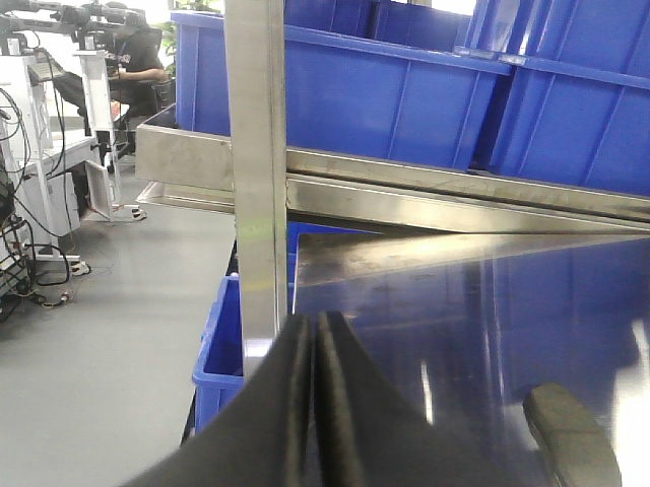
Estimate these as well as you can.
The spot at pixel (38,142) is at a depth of 206.5 centimetres.
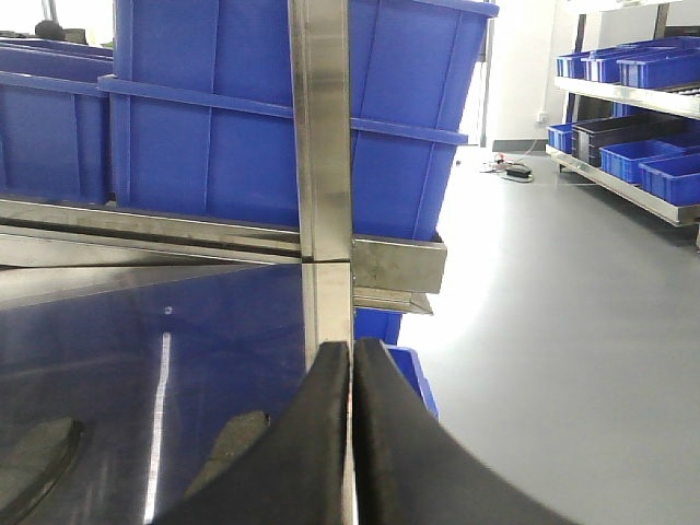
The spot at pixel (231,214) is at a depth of 73.4 centimetres.
